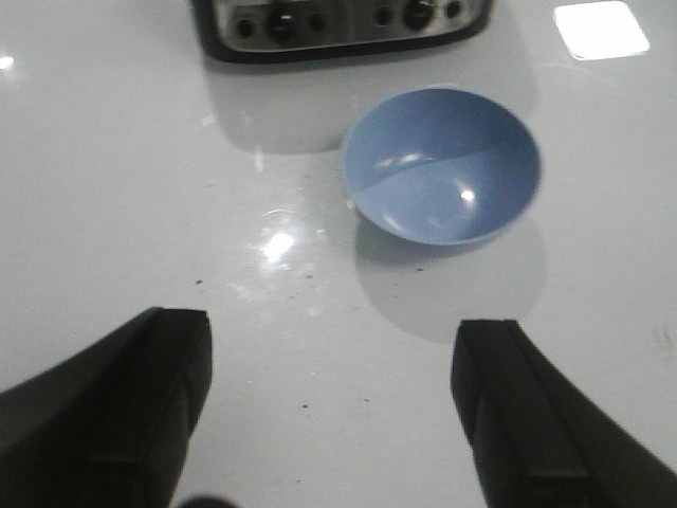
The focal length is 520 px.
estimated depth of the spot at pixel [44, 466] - 2.6 inches
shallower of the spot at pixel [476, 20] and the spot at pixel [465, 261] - The spot at pixel [465, 261]
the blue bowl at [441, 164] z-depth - 16.1 inches
